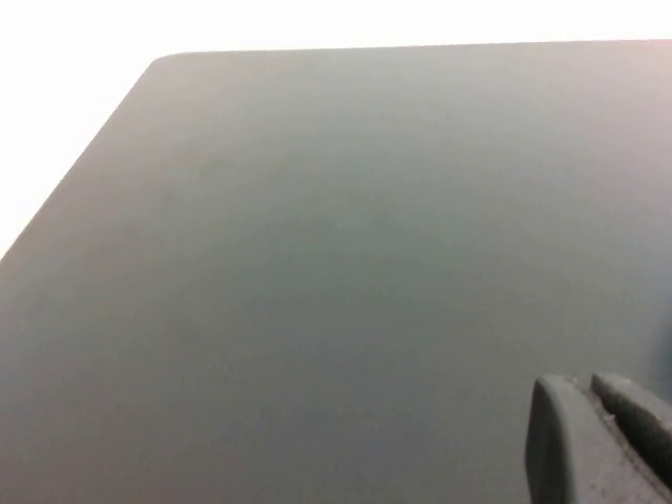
### which one closer to camera, the surface at <353, 99> or the surface at <163, 337>?
The surface at <163, 337>

### Any idea how far the surface at <97, 201> is from the surface at <163, 337>? (in cm) No need to be exact.
13 centimeters

### Please tell me the depth of the surface at <330, 355> as seen from the camera. (in cm) No need to be exact.
22 centimeters

### Is the surface at <97, 201> or is the surface at <310, 242> the farther one from the camera?
The surface at <97, 201>

### Say the depth of the surface at <468, 140>. (in cm) No need to be exact.
37 centimeters

### distance camera the surface at <341, 371>
(in cm) No need to be exact.
21 centimeters

### What is the true 3D distance from the surface at <353, 99> to the surface at <330, 355>? (in cm) No need to be exact.
27 centimeters

### how far the surface at <310, 242> from the surface at <341, 371>
(in cm) No need to be exact.
8 centimeters

